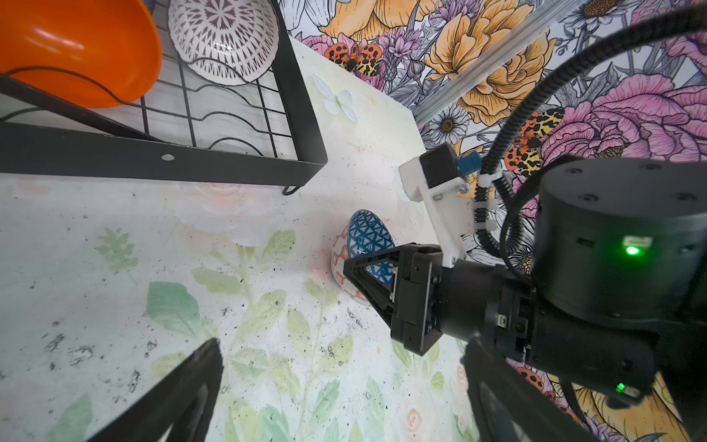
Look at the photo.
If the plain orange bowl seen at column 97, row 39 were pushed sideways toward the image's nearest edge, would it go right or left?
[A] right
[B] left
[B] left

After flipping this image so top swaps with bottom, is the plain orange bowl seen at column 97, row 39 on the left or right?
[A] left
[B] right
[A] left

